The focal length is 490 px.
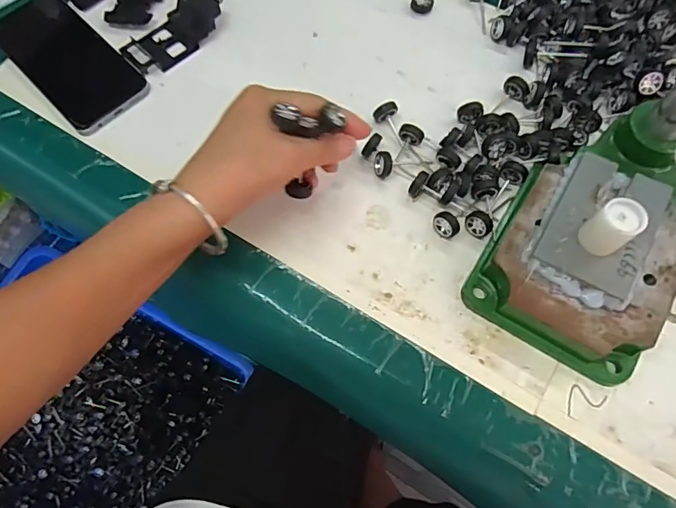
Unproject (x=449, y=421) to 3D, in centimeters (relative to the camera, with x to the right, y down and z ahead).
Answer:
(7.3, 11.1, 32.8)

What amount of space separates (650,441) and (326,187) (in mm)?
279

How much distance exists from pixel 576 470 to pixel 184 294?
0.988ft

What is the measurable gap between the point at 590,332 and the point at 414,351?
0.357 feet

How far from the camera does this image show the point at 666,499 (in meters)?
0.315

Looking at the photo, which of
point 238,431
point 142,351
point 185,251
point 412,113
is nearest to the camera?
point 185,251

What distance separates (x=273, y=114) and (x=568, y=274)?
0.701ft

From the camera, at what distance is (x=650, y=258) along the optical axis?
34.5 cm

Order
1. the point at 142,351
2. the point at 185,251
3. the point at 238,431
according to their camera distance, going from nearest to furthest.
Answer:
the point at 185,251, the point at 238,431, the point at 142,351

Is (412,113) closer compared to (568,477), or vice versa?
(568,477)

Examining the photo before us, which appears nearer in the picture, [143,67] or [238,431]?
[143,67]

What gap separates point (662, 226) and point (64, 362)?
0.401m

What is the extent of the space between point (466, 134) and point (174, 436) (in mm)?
712

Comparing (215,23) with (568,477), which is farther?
(215,23)

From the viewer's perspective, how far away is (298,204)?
0.385 m

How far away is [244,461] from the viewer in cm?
51.6

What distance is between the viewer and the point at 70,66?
68.3 centimetres

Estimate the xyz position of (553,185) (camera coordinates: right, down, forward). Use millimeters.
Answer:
(151, -48, 365)

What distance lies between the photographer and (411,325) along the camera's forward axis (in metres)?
0.351

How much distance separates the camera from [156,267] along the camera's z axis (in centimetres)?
29.3

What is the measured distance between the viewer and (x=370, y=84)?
0.438 metres

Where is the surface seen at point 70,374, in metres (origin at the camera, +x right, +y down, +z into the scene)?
(-0.175, 0.079, 0.300)

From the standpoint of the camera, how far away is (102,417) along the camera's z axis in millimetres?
737
